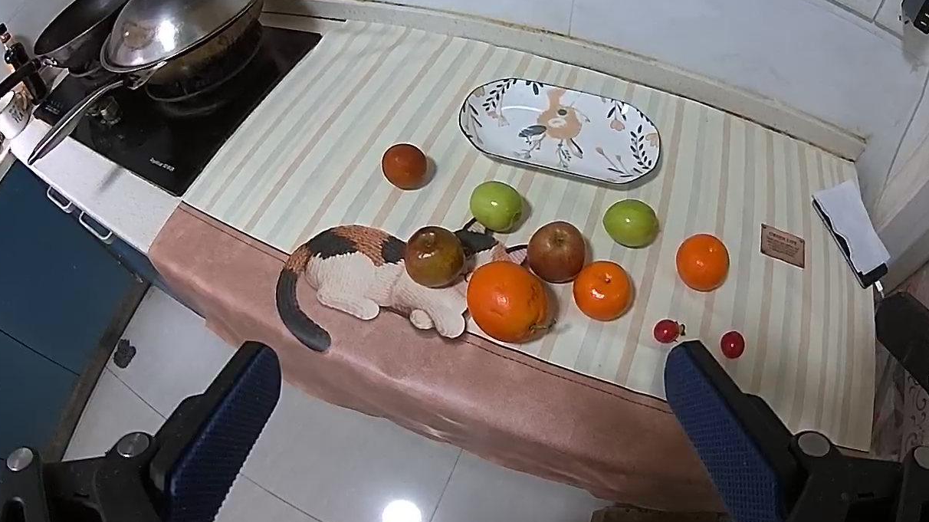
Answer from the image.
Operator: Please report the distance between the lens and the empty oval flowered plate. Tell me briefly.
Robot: Somewhere near 626 millimetres.
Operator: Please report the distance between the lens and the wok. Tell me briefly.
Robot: Somewhere near 571 millimetres.
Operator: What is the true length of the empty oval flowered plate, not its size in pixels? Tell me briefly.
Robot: Maybe 280 millimetres.
